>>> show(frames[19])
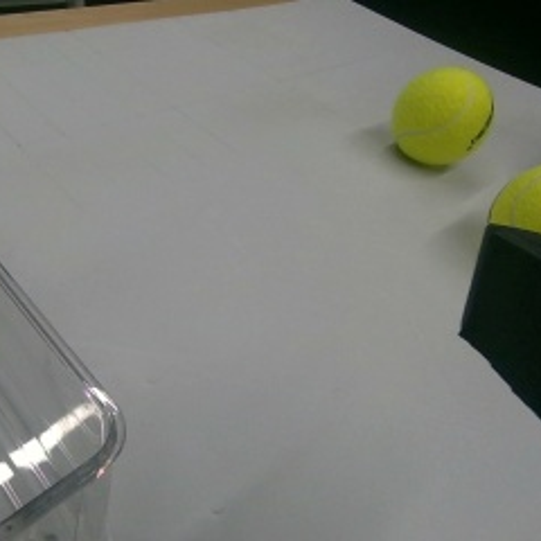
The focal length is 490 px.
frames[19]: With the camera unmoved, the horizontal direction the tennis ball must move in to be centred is left.
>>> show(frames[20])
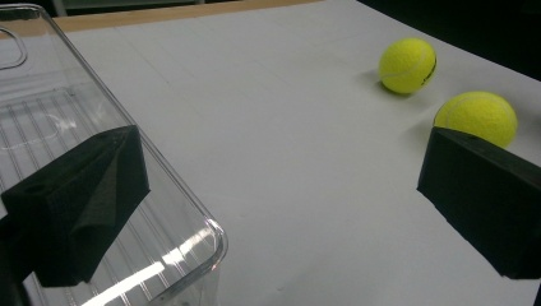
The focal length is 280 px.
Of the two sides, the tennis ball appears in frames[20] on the right.
